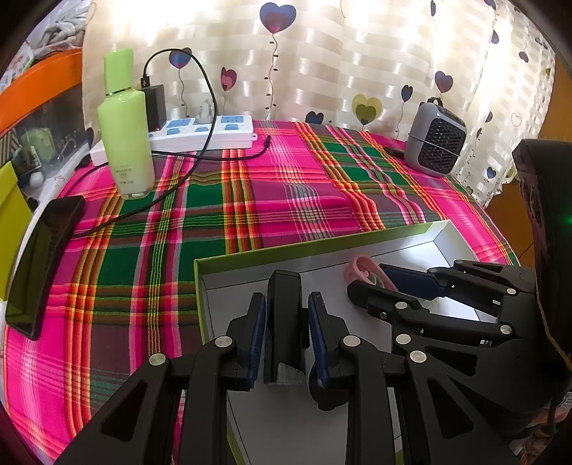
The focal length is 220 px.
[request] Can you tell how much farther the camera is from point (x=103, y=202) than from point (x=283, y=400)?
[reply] ~7.5 cm.
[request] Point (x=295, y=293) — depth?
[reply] ~12.2 cm.
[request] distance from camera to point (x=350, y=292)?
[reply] ~14.7 cm.
